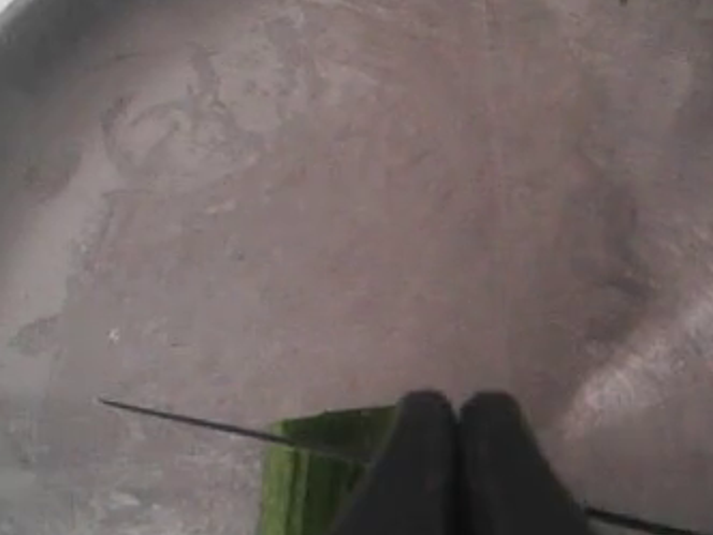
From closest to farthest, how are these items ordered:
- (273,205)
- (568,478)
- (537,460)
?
(537,460)
(568,478)
(273,205)

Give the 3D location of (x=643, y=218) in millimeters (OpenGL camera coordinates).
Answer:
(54, 9, -196)

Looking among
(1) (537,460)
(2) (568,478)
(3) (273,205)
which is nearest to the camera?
(1) (537,460)

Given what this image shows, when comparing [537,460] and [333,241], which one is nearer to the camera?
[537,460]

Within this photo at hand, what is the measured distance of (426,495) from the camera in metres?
0.093

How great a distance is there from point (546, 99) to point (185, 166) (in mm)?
73

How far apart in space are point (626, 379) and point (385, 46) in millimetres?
81

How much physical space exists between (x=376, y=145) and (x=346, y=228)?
0.71 inches

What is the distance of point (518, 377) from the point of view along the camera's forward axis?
19.4cm

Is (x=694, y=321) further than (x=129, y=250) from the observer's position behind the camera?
No

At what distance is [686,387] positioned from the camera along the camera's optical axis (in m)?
0.188

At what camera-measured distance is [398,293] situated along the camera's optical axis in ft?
0.660

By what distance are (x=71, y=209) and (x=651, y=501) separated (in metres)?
0.123

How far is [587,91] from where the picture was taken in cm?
20.4

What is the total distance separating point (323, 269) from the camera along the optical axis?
0.205 m

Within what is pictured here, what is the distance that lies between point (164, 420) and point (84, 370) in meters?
0.019

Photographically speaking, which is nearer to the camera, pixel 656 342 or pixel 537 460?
pixel 537 460

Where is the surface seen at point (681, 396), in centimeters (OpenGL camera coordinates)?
(5.8, -2.3, -18.8)

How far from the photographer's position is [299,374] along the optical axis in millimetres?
201

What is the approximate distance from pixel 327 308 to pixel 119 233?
4.5 centimetres

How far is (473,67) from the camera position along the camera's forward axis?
0.209 m

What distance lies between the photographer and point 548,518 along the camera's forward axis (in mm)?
89

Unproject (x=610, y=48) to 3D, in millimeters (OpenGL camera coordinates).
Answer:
(51, 44, -205)
